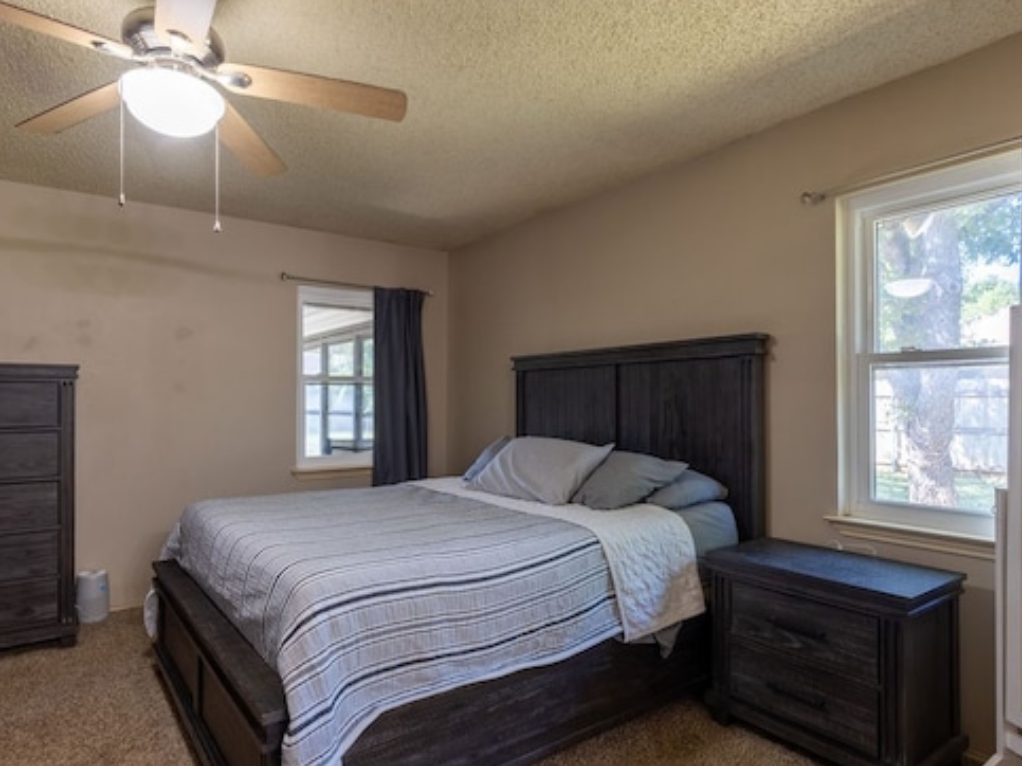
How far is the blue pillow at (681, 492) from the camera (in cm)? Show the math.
Edges: (645, 502), (724, 485)
True size ≈ 36.0 cm
Size in the image = √((724 - 645)² + (502 - 485)²) = 81 px
Focal length ≈ 610 px
Depth = focal length · true size / size in the image = 610 · 36.0 / 81 = 271.1 cm
